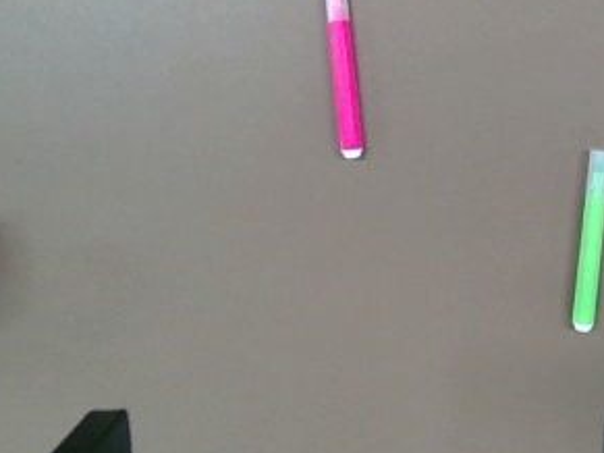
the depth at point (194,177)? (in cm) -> 60.6
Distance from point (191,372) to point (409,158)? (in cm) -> 23.0
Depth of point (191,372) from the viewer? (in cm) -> 63.5
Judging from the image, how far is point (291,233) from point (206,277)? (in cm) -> 7.2
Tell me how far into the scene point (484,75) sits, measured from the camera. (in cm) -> 55.4
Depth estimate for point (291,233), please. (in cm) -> 60.1
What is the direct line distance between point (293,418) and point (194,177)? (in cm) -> 19.5
